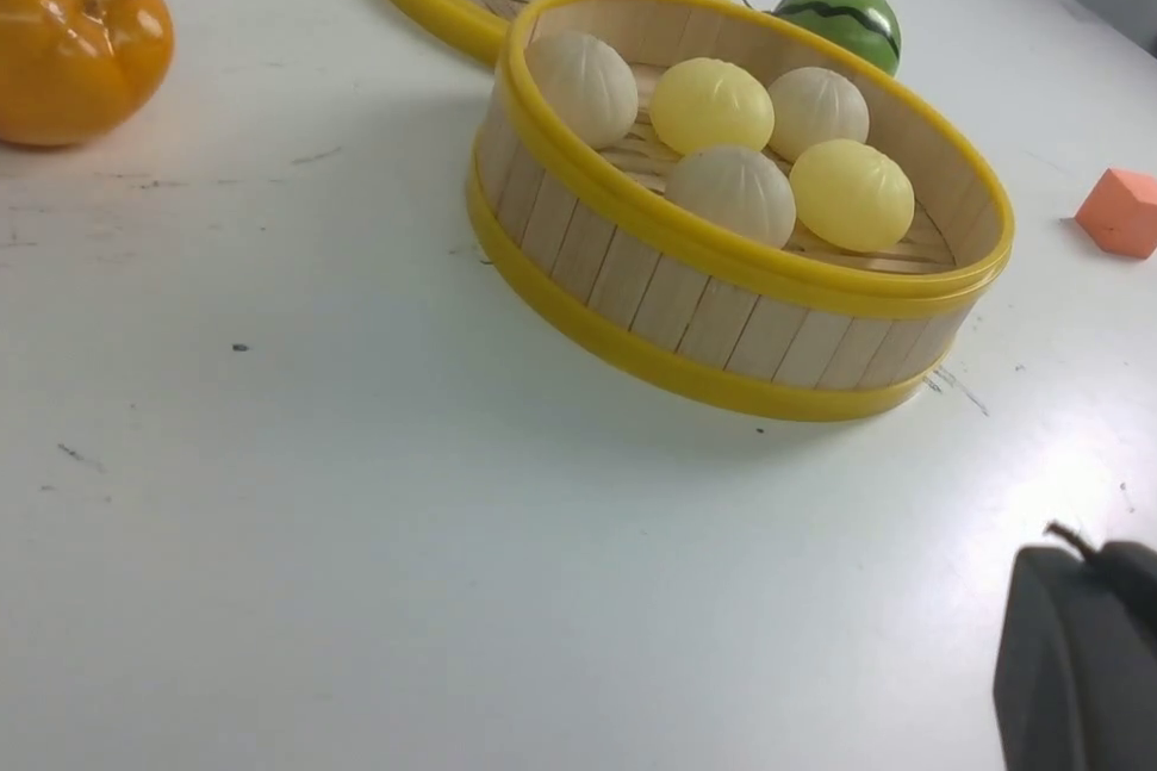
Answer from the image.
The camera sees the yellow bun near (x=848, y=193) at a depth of forty-four centimetres.
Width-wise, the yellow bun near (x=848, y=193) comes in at five centimetres.
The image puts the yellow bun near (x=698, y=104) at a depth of forty-five centimetres.
